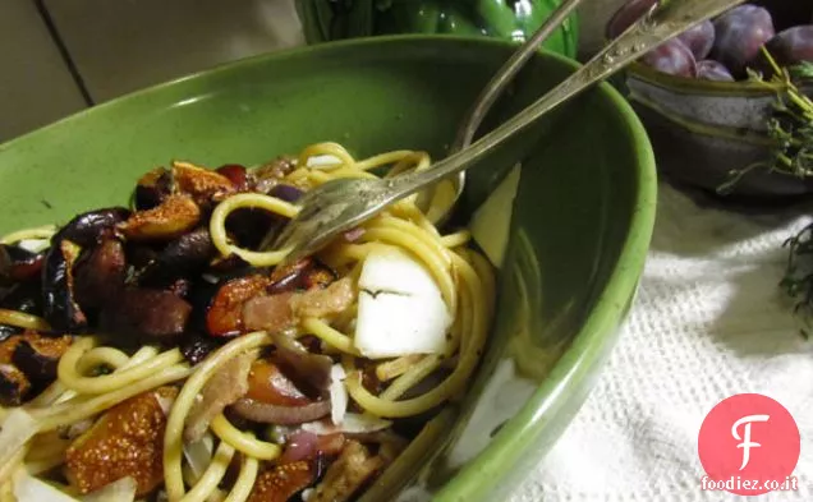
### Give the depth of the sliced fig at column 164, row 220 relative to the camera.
That's 0.48 metres.

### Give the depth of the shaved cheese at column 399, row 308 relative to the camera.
That's 0.45 metres.

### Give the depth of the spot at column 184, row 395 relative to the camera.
That's 0.44 metres.

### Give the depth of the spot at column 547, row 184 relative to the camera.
That's 0.46 metres.

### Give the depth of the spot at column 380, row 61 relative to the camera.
That's 0.53 metres.

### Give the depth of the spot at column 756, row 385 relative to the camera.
That's 0.46 metres.

